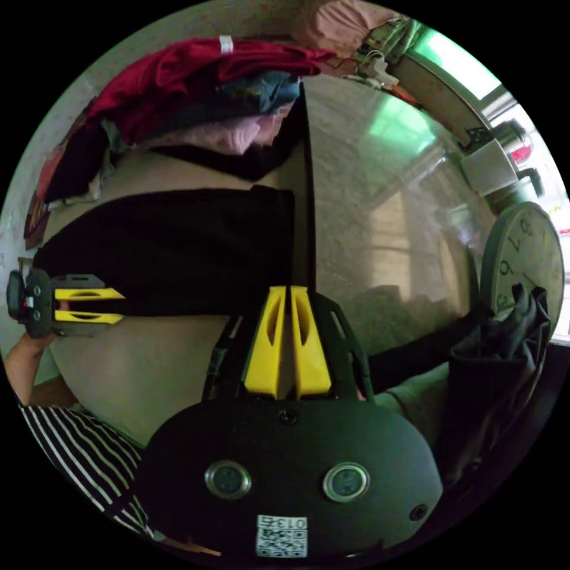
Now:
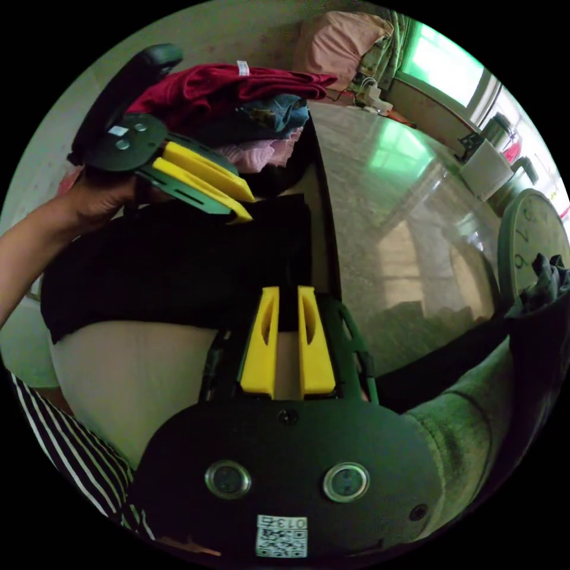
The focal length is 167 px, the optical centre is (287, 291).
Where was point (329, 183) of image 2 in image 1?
[315, 171]
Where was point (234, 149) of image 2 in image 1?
[216, 127]
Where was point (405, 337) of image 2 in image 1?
[373, 329]
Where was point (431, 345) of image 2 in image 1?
[397, 337]
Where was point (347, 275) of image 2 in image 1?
[323, 271]
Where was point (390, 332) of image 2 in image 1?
[359, 324]
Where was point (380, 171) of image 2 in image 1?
[372, 158]
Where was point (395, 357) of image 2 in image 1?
[362, 346]
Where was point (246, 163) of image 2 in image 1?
[228, 145]
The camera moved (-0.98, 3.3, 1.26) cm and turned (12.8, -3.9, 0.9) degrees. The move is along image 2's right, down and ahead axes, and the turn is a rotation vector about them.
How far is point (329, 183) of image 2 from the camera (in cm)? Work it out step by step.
Same point in image 1: (315, 171)
Lens distortion: too large to triangulate
Depth ≈ 18.4 cm
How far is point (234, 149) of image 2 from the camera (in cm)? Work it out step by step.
Same point in image 1: (216, 127)
Lens distortion: too large to triangulate
Depth ≈ 21.6 cm
